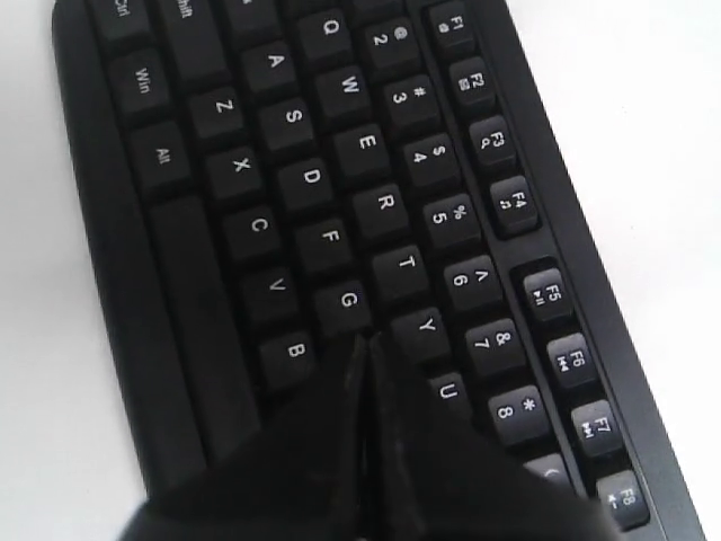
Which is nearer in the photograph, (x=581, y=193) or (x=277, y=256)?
(x=277, y=256)

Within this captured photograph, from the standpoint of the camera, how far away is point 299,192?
0.533 feet

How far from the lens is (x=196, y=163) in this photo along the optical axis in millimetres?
165

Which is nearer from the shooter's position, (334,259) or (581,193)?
(334,259)

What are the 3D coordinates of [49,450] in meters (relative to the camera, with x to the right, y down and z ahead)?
(-0.094, 0.061, 0.169)

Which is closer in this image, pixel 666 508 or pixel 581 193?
pixel 666 508

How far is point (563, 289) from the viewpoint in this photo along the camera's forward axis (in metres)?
0.158

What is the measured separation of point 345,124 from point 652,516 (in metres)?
0.138

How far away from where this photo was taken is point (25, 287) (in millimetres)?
175

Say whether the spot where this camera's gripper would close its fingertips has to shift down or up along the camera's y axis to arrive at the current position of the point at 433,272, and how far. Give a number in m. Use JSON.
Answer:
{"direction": "up", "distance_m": 0.026}

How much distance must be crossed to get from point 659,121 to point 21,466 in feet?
0.757

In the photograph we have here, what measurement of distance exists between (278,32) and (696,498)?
0.193 metres

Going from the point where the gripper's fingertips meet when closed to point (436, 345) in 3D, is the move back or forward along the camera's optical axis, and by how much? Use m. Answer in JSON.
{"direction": "forward", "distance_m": 0.036}

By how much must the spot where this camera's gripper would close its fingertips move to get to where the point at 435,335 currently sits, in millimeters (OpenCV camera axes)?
(20, -9, 37)

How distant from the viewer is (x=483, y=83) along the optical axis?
166mm

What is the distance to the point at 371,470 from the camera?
0.336 feet

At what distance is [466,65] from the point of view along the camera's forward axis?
166mm

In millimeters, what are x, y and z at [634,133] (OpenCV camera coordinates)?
(93, -38, 188)

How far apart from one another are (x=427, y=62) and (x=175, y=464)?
13.7 cm

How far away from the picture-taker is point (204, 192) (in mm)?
164

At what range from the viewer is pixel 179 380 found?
158 millimetres

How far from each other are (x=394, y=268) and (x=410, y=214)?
17 millimetres

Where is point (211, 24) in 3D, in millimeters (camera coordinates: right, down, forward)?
(-45, -67, 169)

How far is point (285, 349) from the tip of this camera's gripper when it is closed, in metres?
0.043
